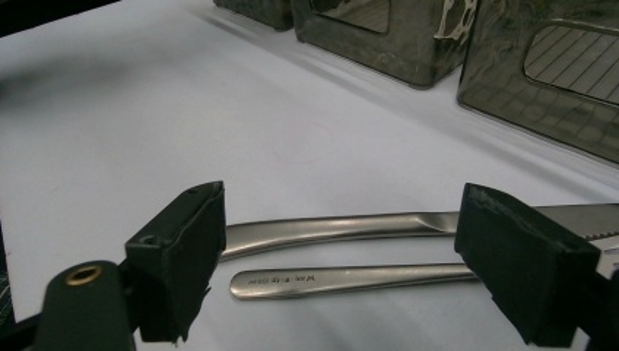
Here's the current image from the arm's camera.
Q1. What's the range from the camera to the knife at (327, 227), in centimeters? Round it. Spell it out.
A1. Fifteen centimetres

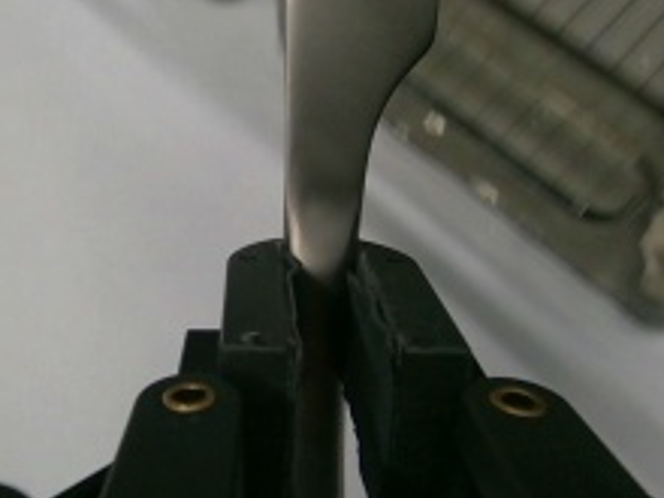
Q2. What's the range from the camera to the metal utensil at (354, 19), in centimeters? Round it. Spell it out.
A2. Eight centimetres

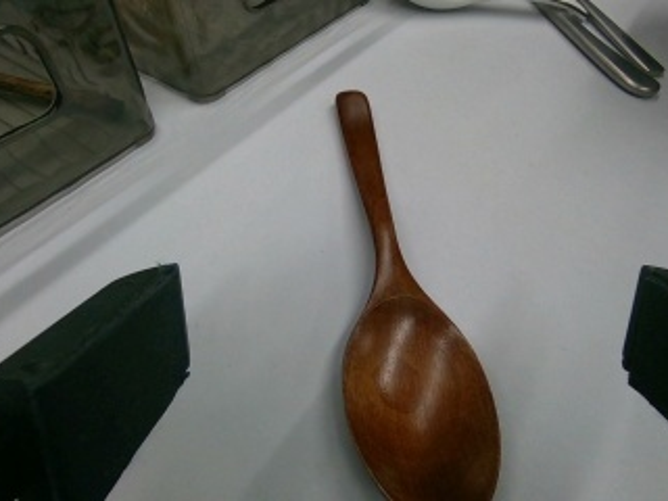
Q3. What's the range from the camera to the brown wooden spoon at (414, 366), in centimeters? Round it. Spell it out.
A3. Thirteen centimetres

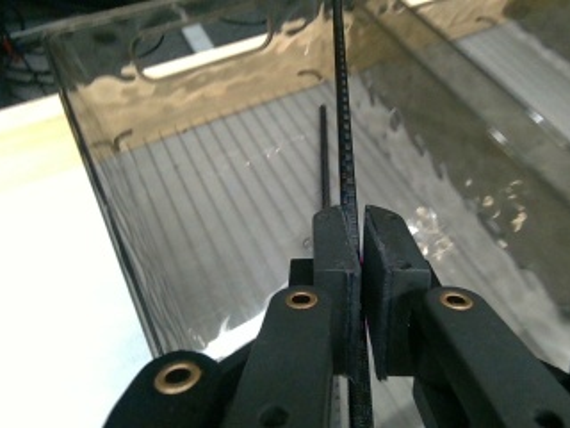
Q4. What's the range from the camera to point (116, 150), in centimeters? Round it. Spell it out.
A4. Twenty-five centimetres

